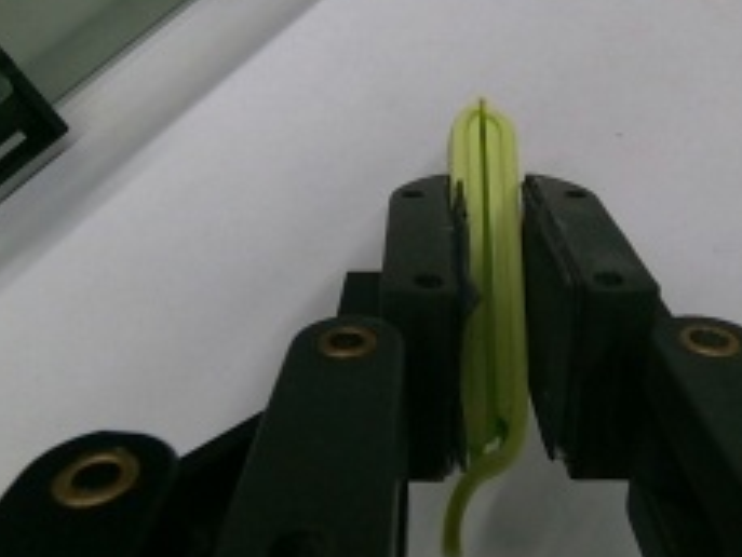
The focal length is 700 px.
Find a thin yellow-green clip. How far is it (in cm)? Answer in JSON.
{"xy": [484, 173], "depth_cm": 10.0}
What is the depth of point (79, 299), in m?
0.121
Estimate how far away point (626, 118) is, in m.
0.138
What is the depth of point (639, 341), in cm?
7.8
